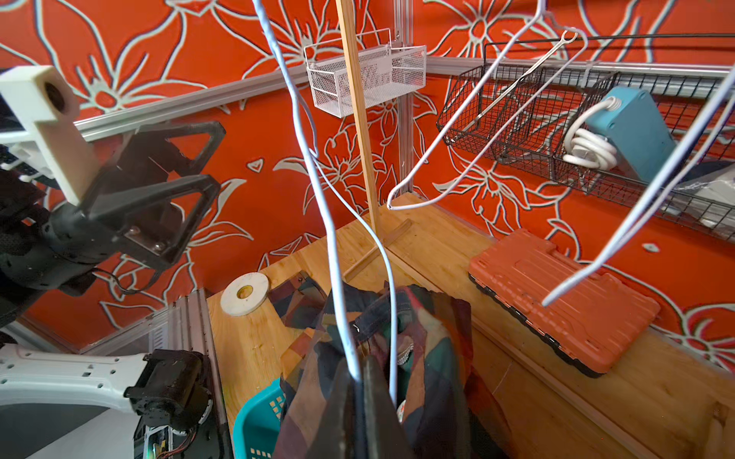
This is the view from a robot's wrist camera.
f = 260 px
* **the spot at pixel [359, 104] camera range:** 50 cm.
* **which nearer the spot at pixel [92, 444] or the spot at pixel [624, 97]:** The spot at pixel [624, 97].
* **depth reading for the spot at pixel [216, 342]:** 58 cm.
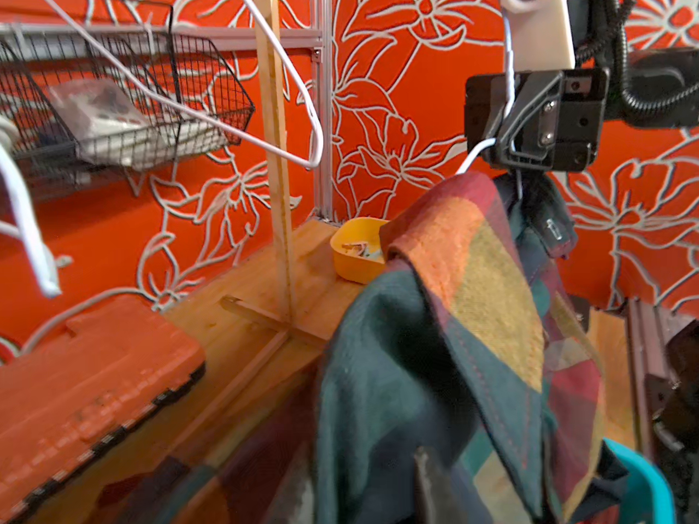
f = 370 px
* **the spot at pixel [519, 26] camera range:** 25 cm.
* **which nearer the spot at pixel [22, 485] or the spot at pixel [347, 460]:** The spot at pixel [347, 460].
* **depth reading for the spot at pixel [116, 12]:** 49 cm.
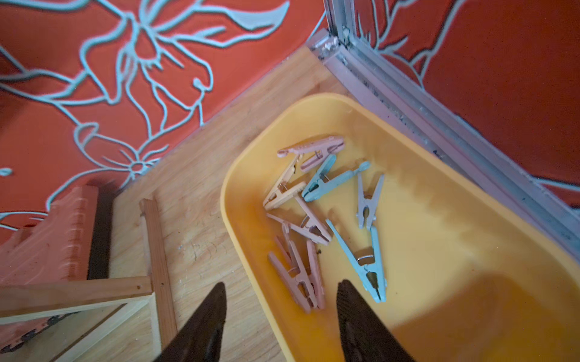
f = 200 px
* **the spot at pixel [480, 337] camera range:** 14 cm.
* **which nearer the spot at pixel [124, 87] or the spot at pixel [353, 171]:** The spot at pixel [353, 171].
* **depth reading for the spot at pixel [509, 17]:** 16 cm.
